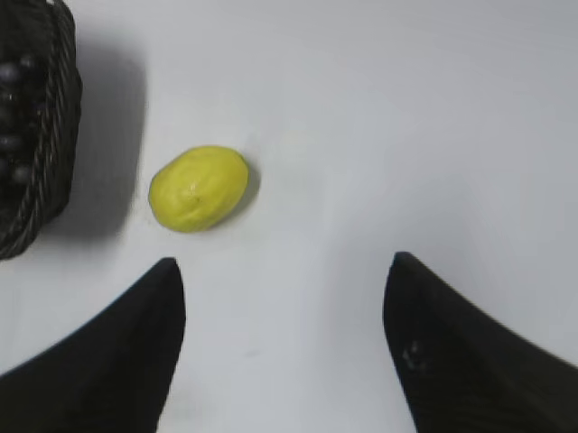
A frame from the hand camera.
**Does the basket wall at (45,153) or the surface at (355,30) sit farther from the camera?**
surface at (355,30)

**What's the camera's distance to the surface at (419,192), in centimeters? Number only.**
38.6

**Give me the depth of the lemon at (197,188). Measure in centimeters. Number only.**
32.0

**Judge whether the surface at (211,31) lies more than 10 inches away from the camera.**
Yes.

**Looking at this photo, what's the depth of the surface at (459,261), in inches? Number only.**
15.2

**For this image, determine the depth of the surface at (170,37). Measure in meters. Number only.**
0.382

